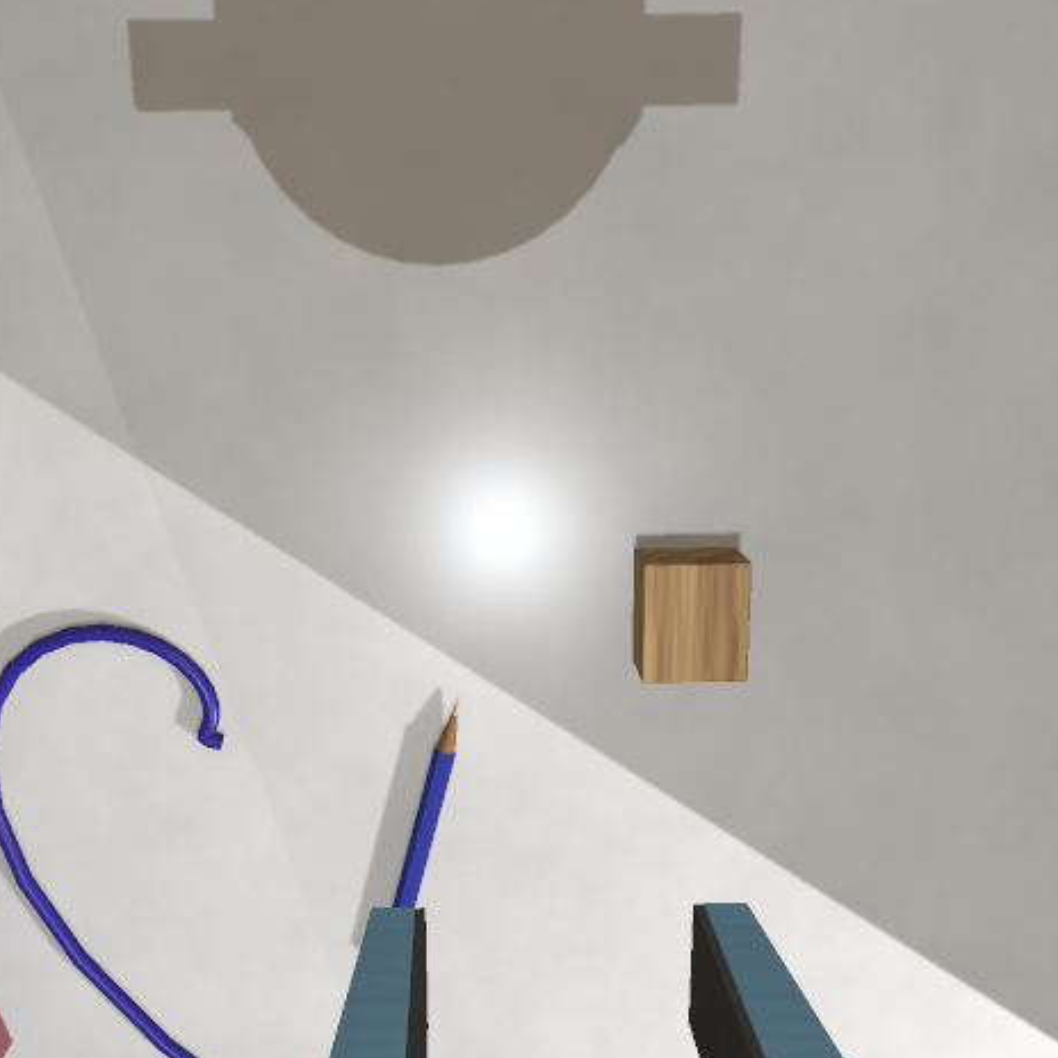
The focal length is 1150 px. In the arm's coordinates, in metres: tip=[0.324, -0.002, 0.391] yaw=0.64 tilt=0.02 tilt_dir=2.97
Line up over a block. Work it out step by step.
Block: pixel (692, 614)
Where the gripper would land: (493, 479)
Gap right in the picture ≈ 0.073 m
Gap up in the picture ≈ -0.047 m
Picture right, in the arm's axes = (cos(yaw), sin(yaw)) = (cos(0.64), sin(0.64)) = (0.802, 0.597)
Picture up, in the arm's axes = (-sin(yaw), cos(yaw)) = (-0.597, 0.802)
Move = gap right · picture right + gap up · picture up = 0.073 · (0.802, 0.597) + (-0.047) · (-0.597, 0.802) = (0.087, 0.006) m
New position = tip + move = (0.324, -0.002) + (0.087, 0.006) = (0.411, 0.004) m
Length of the move = √(0.087² + 0.006²) = 0.087 m
Lined up to begin with (within 0.02 m)? 0.087 ≥ 0.02, so no
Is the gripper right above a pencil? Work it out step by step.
Pencil: pixel (427, 815)
Where the gripper would land: (493, 479)
Gap right in the picture ≈ -0.027 m
Gap up in the picture ≈ -0.135 m
Picture right, in the arm's axes = (cos(yaw), sin(yaw)) = (cos(0.64), sin(0.64)) = (0.802, 0.597)
Picture up, in the arm's axes = (-sin(yaw), cos(yaw)) = (-0.597, 0.802)
Move = gap right · picture right + gap up · picture up = -0.027 · (0.802, 0.597) + (-0.135) · (-0.597, 0.802) = (0.059, -0.124) m
New position = tip + move = (0.324, -0.002) + (0.059, -0.124) = (0.383, -0.126) m
Length of the move = √(0.059² + (-0.124)²) = 0.137 m
Lined up (within 0.02 m)? 0.137 ≥ 0.02, so no
